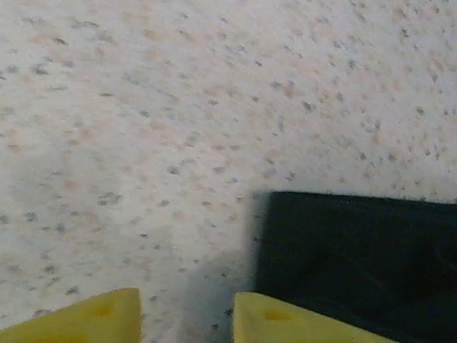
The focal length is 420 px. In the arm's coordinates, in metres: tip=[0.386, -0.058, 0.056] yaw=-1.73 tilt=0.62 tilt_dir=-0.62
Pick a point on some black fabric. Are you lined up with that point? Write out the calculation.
Black fabric: at (423, 274)
Where the gripper would land if it went straight down: (147, 276)
Gap right in the picture ≈ 0.092 m
Gap up in the picture ≈ -0.001 m
Picture right, in the arm's axes = (cos(yaw), sin(yaw)) = (cos(-1.73), sin(-1.73)) = (-0.159, -0.987)
Picture up, in the arm's axes = (-sin(yaw), cos(yaw)) = (0.987, -0.159)
Move = gap right × picture right + gap up × picture up = 0.092 × (-0.159, -0.987) + (-0.001) × (0.987, -0.159) = (-0.016, -0.091) m
New position = tip + move = (0.386, -0.058) + (-0.016, -0.091) = (0.370, -0.149) m
Distance to move = √((-0.016)² + (-0.091)²) = 0.092 m
Lined up (within 0.02 m)? 0.092 ≥ 0.02, so no
